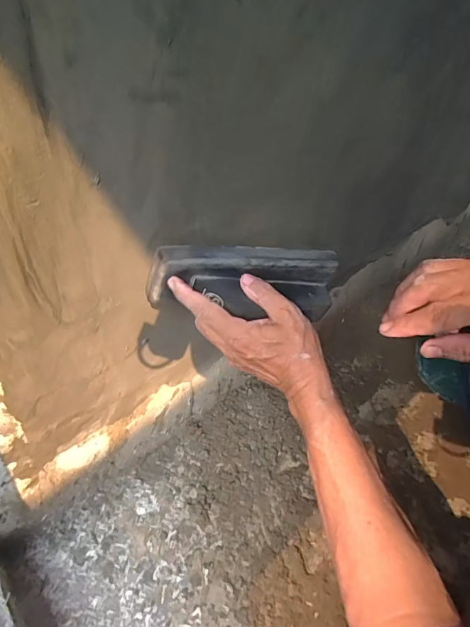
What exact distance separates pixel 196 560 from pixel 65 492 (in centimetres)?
19.7

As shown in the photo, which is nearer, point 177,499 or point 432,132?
point 177,499

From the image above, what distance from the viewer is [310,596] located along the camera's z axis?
539 millimetres

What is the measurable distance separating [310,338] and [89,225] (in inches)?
8.94

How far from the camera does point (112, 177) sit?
34.7cm

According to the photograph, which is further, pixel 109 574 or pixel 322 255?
pixel 109 574

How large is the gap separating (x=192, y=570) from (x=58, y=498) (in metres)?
0.20

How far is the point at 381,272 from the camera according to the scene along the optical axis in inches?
35.64

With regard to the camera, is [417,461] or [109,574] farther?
[417,461]

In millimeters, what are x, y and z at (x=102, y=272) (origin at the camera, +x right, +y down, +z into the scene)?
(-132, -43, 400)

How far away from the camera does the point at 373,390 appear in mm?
787

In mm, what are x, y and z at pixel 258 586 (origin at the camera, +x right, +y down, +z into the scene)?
(30, 344, 544)

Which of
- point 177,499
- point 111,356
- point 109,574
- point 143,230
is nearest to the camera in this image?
point 143,230

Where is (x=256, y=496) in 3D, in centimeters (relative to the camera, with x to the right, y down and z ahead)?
(3.2, 27.0, 62.8)

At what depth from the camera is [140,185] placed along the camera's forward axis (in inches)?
14.65

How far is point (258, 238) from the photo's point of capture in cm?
53.2

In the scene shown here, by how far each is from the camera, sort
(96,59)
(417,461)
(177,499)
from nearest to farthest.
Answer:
1. (96,59)
2. (177,499)
3. (417,461)

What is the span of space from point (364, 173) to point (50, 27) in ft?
1.93

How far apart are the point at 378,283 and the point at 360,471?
0.66 metres

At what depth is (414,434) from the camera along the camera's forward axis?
28.46 inches

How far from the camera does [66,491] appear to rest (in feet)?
1.86

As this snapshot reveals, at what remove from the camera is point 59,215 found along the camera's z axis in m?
0.34

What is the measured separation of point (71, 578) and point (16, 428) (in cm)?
23.6
